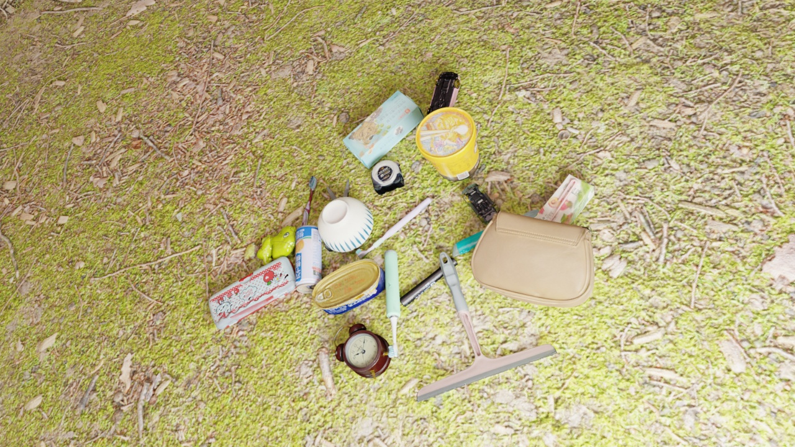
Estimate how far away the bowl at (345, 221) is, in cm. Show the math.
Endpoints: (317, 224), (373, 224)
Real size ≈ 11.5 cm
Apparent size = 373 - 317 = 56 px
Focal length ≈ 570 px
Depth = focal length * real size / apparent size = 570 * 11.5 / 56 = 117.1 cm
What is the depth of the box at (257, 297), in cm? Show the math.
Endpoints: (211, 315), (293, 270)
Real size ≈ 19.7 cm
Apparent size = sqrt((293 - 211)^2 + (315 - 270)^2) = 94 px
Depth = focal length * real size / apparent size = 570 * 19.7 / 94 = 119.5 cm
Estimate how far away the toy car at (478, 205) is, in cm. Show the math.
Endpoints: (466, 187), (492, 218)
Real size ≈ 7.9 cm
Apparent size = sqrt((492 - 466)^2 + (218 - 187)^2) = 40 px
Depth = focal length * real size / apparent size = 570 * 7.9 / 40 = 112.6 cm
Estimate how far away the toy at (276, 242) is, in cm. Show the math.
Endpoints: (256, 255), (295, 236)
Real size ≈ 9.4 cm
Apparent size = sqrt((295 - 256)^2 + (255 - 236)^2) = 43 px
Depth = focal length * real size / apparent size = 570 * 9.4 / 43 = 124.6 cm
